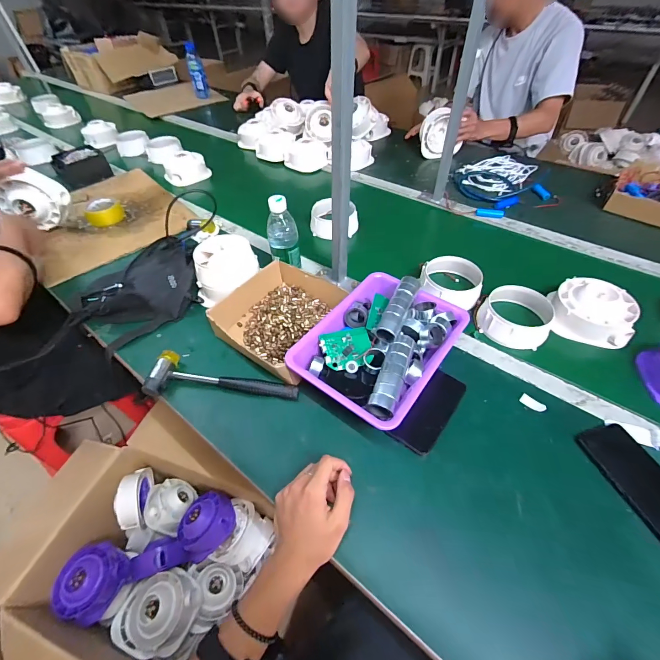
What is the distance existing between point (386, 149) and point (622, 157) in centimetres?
153.4

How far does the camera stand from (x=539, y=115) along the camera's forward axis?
1077mm

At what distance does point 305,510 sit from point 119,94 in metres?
2.170

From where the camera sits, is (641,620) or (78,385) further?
(78,385)

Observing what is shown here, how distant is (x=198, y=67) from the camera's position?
151.1 centimetres

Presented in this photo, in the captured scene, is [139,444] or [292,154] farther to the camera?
[292,154]

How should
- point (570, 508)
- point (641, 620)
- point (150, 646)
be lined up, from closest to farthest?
point (641, 620) < point (570, 508) < point (150, 646)

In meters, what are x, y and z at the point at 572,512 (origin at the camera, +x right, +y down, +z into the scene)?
(0.305, 0.229, 0.417)

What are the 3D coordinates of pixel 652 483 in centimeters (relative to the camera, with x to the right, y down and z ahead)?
(42.0, 20.0, 43.4)

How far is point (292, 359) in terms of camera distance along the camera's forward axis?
51.5 centimetres

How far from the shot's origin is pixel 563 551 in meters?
0.392

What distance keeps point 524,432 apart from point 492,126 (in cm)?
106.9

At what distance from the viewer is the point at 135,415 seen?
1015 millimetres

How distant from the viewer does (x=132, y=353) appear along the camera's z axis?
0.637m

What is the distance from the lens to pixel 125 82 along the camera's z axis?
5.412 feet

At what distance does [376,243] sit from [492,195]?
0.361 meters

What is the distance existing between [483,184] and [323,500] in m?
1.001

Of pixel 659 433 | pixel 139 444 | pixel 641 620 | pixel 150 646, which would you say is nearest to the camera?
pixel 641 620

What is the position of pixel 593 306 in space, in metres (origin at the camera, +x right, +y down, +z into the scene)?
(0.479, -0.042, 0.605)

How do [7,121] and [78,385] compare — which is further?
[7,121]

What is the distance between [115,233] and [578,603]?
114.6cm

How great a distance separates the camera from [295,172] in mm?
1157

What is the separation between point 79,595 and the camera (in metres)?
0.695
